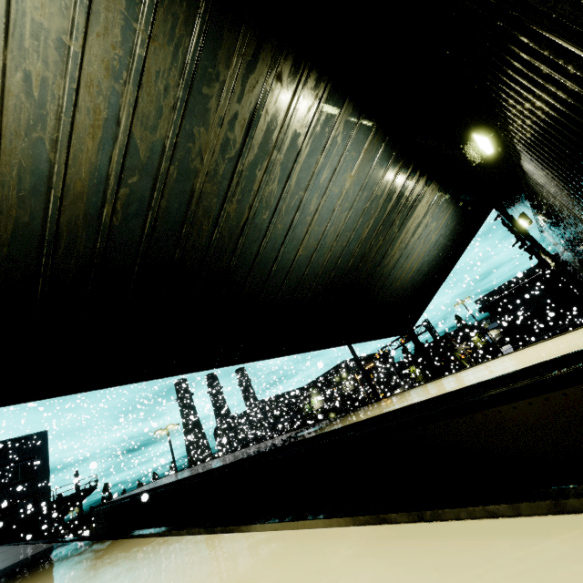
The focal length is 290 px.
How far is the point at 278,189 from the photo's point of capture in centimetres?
470

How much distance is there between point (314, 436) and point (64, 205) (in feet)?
13.3

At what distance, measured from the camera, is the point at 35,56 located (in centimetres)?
245

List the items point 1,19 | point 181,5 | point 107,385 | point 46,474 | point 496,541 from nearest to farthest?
point 496,541
point 1,19
point 181,5
point 107,385
point 46,474

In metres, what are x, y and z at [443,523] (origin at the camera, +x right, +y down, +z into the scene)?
(0.35, 0.54, 0.68)

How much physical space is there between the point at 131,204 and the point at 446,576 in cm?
401

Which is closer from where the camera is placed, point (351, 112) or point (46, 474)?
point (351, 112)

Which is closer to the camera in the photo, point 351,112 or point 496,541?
point 496,541

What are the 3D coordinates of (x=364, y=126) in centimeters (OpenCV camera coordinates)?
(129, -291, 512)

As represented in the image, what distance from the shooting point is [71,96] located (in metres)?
2.70

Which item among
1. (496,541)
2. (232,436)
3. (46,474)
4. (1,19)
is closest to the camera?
(496,541)

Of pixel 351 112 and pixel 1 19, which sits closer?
pixel 1 19

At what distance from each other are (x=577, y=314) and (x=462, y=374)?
38.5 metres

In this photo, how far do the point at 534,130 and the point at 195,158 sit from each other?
3.56 m

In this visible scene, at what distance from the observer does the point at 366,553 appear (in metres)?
0.68

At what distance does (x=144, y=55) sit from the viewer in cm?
286

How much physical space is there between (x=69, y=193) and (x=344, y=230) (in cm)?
483

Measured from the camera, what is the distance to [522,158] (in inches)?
143

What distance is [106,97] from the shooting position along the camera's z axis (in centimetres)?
285

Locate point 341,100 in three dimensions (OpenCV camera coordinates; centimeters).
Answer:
(77, -297, 454)

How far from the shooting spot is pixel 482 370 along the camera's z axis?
3.85m

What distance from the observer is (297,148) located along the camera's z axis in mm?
4520

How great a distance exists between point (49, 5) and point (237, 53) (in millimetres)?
1709
